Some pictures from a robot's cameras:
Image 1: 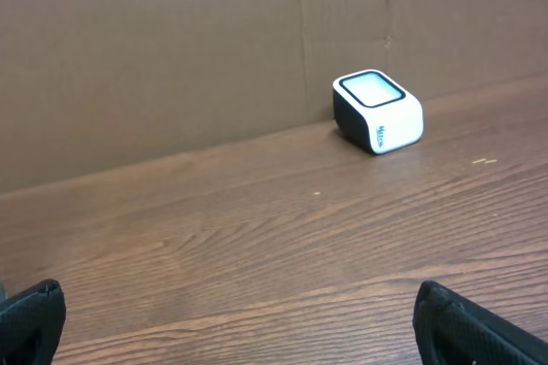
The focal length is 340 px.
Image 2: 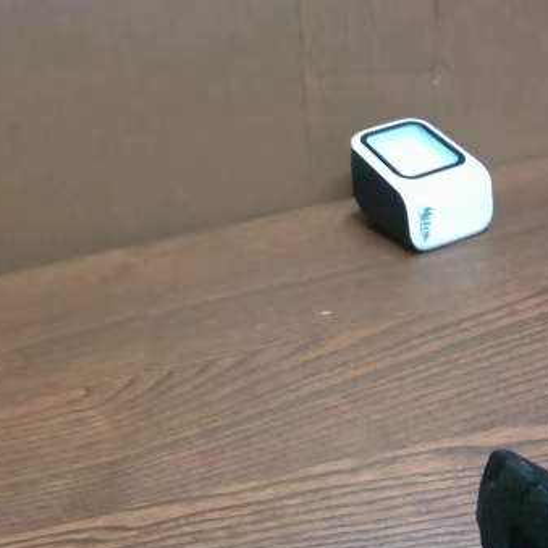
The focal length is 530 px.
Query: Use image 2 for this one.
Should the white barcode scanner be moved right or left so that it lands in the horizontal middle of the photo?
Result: Left.
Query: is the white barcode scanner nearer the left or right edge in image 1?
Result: Right.
